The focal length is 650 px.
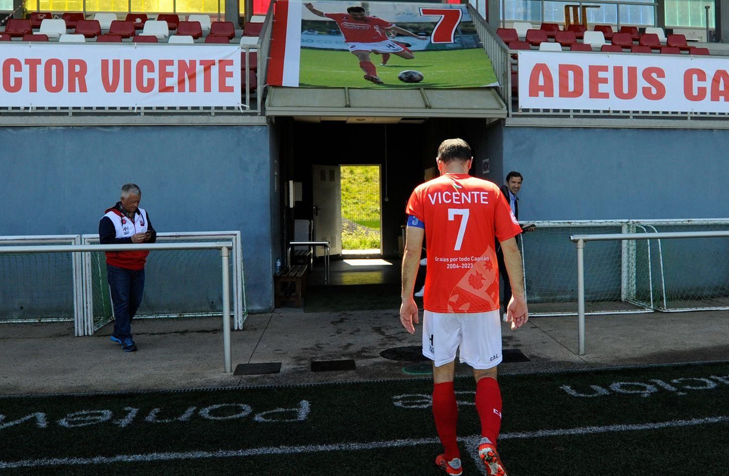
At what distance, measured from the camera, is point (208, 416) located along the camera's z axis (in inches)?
184

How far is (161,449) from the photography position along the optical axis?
13.4ft

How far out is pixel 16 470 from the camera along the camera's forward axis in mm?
3777

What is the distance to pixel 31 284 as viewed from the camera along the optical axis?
8491mm

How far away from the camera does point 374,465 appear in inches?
148

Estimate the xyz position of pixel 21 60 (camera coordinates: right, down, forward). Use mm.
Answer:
(-4417, -2290, 8269)

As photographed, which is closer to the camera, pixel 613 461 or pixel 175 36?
pixel 613 461

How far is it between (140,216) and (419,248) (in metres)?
4.16

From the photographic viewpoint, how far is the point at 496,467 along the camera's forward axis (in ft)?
11.1

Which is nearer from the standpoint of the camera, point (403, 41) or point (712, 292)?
point (712, 292)

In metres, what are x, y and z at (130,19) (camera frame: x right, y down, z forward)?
(-5.65, -5.28, 15.42)

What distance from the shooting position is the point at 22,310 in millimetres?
8555

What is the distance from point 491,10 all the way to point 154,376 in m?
13.4

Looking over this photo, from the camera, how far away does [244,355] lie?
6.43 metres

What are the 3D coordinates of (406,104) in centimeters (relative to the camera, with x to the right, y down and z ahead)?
(58, -187, 901)

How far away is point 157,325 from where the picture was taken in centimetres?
810

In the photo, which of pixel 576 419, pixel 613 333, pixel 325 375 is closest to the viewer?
pixel 576 419

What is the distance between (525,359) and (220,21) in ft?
37.9

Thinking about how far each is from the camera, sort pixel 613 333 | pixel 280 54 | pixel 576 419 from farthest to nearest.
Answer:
pixel 280 54 > pixel 613 333 > pixel 576 419

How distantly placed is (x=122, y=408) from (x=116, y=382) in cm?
78

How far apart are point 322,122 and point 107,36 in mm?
5398

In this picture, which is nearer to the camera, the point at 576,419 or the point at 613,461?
the point at 613,461

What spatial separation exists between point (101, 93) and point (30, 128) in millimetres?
1031
